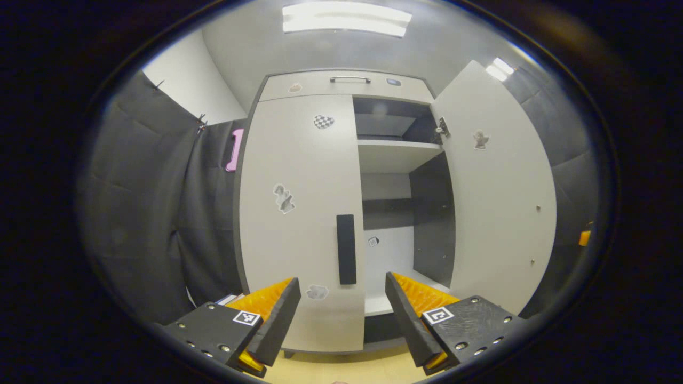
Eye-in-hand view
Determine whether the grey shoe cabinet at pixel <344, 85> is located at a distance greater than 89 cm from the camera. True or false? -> False.
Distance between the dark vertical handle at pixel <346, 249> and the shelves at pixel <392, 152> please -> About 31.0 cm.
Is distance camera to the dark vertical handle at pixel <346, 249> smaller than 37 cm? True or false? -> True.
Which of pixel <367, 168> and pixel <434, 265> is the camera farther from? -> Pixel <367, 168>.
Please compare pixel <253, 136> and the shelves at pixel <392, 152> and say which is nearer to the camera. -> Pixel <253, 136>.
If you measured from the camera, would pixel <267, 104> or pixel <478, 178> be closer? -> Pixel <478, 178>.
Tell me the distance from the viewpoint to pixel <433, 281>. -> About 41.6 cm.
